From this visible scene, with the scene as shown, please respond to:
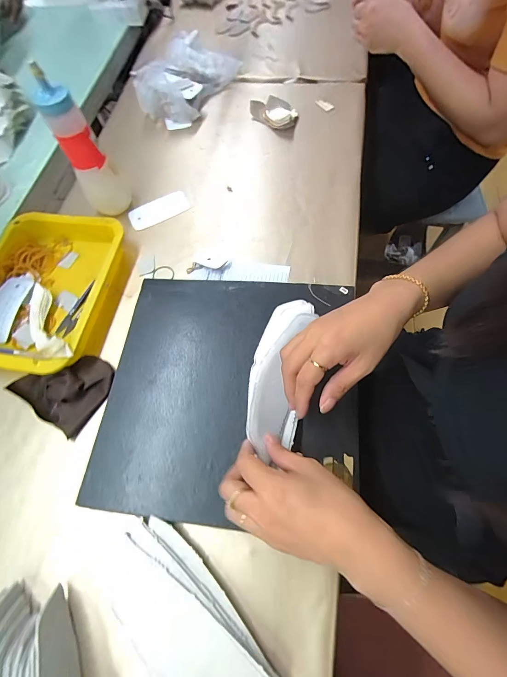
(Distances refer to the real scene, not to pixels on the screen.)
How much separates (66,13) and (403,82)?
77.8 centimetres

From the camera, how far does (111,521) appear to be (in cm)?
35.0

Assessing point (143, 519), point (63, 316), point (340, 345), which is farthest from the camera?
point (63, 316)

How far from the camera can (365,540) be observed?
22.0 centimetres

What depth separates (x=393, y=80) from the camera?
658 millimetres

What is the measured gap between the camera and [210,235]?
0.497m

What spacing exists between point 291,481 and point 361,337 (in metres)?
0.135

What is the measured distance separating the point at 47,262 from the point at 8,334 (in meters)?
0.130

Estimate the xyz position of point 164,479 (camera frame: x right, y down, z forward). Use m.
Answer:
(-0.100, 0.156, 0.343)

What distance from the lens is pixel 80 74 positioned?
0.829 m

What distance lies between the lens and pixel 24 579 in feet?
1.089

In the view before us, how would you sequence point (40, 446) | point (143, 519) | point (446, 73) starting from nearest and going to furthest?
point (143, 519), point (40, 446), point (446, 73)

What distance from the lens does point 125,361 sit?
0.411 m

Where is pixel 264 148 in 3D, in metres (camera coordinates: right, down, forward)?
(0.021, -0.360, 0.583)

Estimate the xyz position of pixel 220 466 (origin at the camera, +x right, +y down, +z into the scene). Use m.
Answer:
(-0.037, 0.143, 0.345)

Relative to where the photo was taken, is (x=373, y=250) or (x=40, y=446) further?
(x=373, y=250)

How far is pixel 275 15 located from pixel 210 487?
1044 mm

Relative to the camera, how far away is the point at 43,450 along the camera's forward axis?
0.380m

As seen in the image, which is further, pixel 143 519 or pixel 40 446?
pixel 40 446

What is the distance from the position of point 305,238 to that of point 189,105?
0.375 m

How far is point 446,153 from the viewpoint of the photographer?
635mm

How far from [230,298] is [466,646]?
392 mm

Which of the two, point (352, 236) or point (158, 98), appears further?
point (158, 98)
